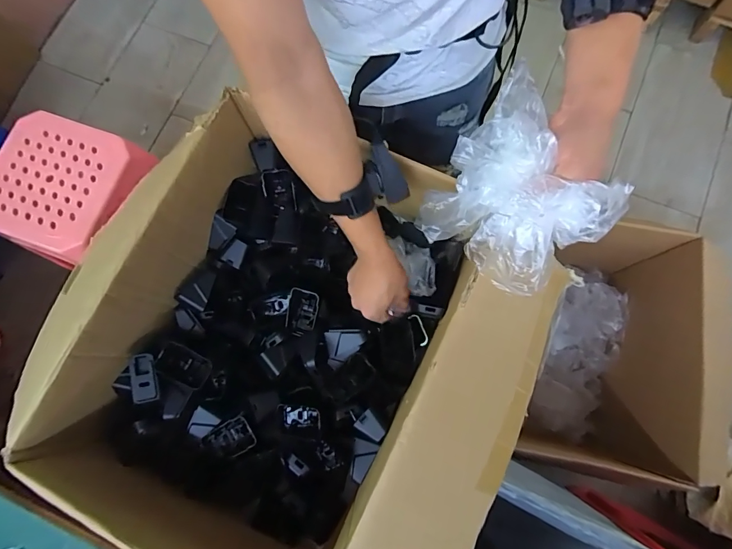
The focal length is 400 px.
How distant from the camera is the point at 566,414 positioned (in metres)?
1.050

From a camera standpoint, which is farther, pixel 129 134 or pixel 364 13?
pixel 129 134

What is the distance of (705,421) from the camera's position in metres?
0.753

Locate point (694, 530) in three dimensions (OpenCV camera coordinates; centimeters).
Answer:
(78.9, 61.7, 94.1)

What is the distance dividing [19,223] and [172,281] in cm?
54.8

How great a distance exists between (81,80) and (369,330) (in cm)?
156.8

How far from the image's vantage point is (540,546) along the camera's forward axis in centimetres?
70.6

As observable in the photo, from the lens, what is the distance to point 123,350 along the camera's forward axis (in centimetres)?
52.8

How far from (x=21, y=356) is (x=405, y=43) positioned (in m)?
1.532

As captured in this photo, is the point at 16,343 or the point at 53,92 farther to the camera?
the point at 53,92

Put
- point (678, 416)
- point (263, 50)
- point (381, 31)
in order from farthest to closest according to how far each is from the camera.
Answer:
1. point (678, 416)
2. point (381, 31)
3. point (263, 50)

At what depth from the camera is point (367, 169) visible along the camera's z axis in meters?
0.440

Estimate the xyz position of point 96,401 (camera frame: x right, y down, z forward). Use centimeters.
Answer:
(-35.5, 16.8, 51.5)

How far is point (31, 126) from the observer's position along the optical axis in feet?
2.899

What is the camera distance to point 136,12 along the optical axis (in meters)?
1.536

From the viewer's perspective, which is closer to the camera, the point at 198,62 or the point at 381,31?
the point at 381,31

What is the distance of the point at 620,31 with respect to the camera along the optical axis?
13.84 inches

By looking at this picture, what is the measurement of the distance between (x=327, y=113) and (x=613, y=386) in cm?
104.3

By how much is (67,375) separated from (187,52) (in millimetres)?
1391

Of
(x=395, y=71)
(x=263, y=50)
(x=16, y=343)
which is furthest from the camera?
(x=16, y=343)

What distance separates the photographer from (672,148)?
1.383 meters

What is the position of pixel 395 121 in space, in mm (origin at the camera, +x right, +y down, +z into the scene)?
(42, -215, 562)

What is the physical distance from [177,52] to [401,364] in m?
1.492
